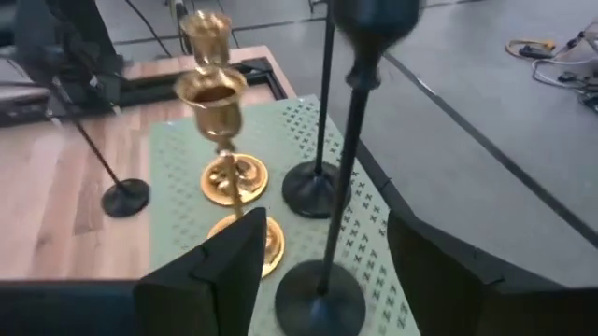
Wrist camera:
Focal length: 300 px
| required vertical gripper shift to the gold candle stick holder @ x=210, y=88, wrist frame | 1.6 inches up |
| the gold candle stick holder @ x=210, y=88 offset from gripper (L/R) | 2.1 inches to the left |
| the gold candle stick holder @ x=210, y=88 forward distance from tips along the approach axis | 2.2 inches |
